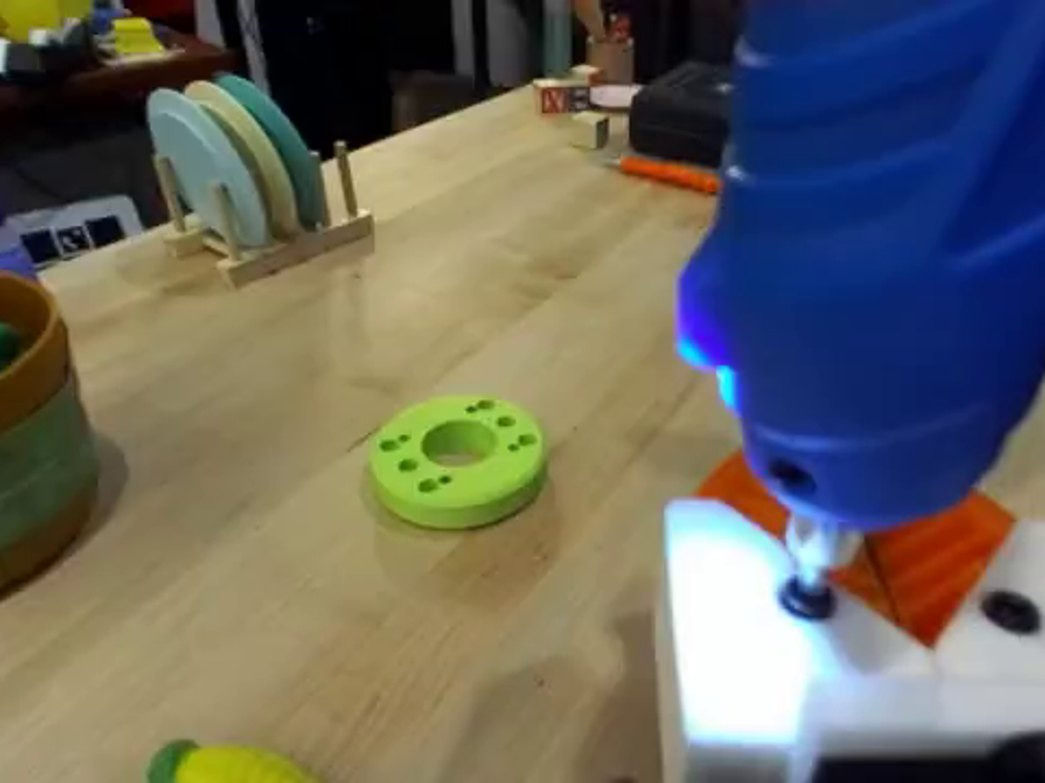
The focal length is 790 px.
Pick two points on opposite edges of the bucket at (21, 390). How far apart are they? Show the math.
True span ≈ 13.7 cm
Opposite edges: (21, 279), (21, 581)
Apparent span = 581 − 279 = 302 px
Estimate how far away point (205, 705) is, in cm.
30.5
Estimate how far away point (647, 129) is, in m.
0.81
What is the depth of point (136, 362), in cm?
48.1
